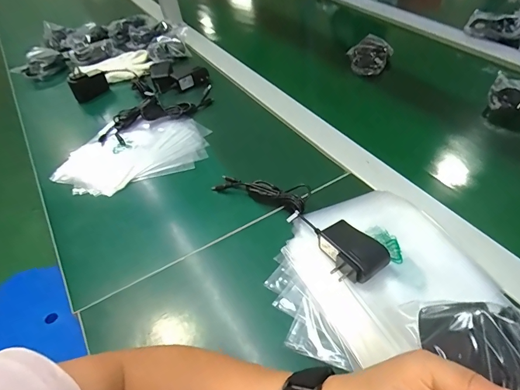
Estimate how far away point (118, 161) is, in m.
0.601
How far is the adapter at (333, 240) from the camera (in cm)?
45.6
